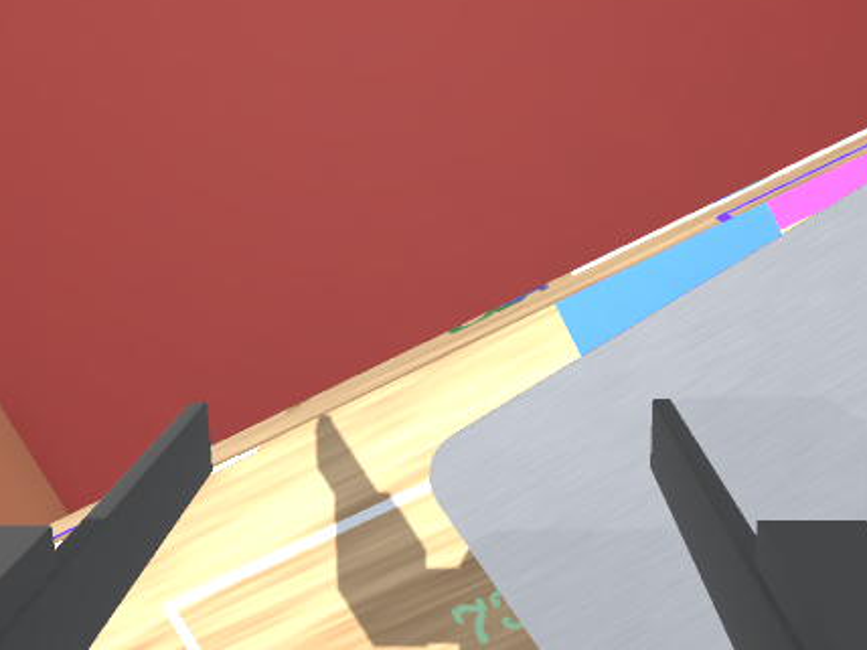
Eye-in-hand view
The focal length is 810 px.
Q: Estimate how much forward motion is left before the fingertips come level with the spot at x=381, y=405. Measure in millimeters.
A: About 51 millimeters, forward only.
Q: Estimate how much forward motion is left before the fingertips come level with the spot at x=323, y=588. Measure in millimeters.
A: About 49 millimeters, forward only.
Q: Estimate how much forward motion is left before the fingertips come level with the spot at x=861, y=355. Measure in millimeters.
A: About 50 millimeters, forward only.
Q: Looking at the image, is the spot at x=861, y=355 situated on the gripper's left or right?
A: The spot at x=861, y=355? right.
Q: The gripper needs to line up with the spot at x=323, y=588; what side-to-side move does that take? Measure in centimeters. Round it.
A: Around 3 centimeters left.
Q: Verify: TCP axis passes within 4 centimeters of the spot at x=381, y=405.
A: Yes
